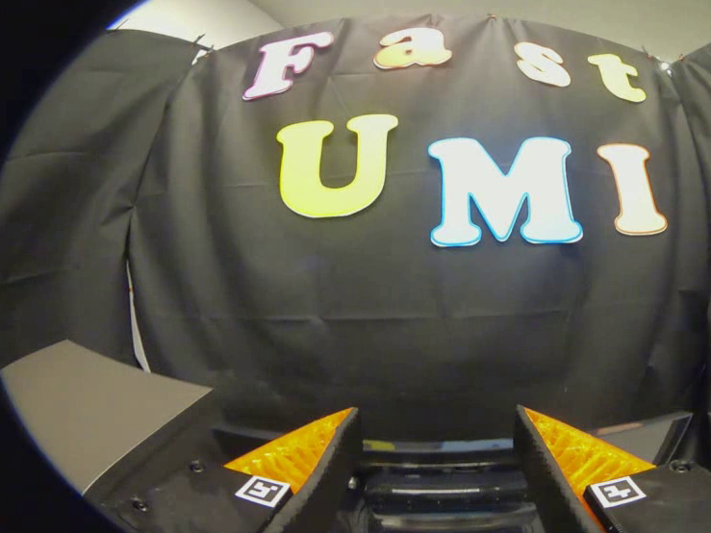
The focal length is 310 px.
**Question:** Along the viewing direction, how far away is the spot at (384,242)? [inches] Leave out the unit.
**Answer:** 27.8

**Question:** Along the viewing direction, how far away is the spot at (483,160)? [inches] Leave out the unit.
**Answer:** 25.2

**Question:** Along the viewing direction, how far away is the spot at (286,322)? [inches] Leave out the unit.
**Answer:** 30.0

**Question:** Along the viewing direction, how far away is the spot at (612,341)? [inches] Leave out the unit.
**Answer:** 21.2

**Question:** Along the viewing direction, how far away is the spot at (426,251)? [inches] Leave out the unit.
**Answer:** 26.6

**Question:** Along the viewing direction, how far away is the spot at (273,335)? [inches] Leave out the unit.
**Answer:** 30.2

